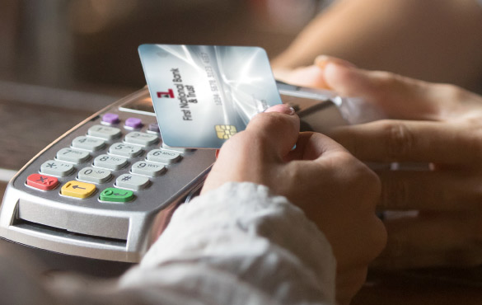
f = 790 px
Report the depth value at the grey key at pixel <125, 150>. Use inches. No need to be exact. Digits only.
13
